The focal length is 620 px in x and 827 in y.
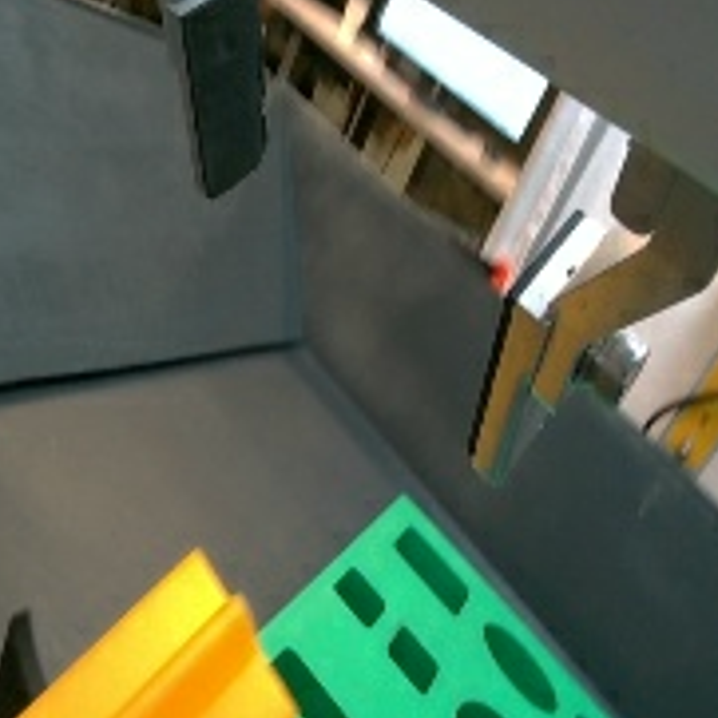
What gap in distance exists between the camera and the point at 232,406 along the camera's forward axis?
0.504 metres

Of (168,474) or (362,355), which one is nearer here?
(168,474)

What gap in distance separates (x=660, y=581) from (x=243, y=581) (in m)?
0.339

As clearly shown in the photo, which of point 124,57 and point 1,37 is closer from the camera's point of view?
point 1,37

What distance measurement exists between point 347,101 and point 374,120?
16.2 cm

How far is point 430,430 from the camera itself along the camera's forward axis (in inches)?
22.93

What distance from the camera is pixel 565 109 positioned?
23.63 inches

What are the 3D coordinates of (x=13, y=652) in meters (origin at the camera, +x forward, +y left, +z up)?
(0.202, 0.119, -0.076)

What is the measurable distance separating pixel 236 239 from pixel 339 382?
14.6 cm

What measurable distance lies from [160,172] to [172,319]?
0.301ft

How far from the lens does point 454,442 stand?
1.881 ft

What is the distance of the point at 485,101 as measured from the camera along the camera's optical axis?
1850 mm

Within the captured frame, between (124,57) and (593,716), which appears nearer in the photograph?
(593,716)

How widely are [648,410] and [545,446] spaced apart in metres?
0.119

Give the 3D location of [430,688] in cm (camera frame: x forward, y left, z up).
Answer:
(33.3, -3.9, -13.5)

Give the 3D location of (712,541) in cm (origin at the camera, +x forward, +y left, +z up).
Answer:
(49.3, -27.6, -10.8)

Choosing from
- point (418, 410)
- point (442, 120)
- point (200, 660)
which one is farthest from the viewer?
point (442, 120)

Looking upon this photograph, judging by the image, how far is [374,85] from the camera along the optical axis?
7.034 feet

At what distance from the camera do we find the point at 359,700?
0.299 meters

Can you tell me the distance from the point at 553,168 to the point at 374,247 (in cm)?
17.7

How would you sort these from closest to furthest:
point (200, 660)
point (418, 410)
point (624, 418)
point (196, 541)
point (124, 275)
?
point (200, 660)
point (196, 541)
point (124, 275)
point (624, 418)
point (418, 410)

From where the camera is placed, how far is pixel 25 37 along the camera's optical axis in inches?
16.32

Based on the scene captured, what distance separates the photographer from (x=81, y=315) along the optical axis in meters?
0.422
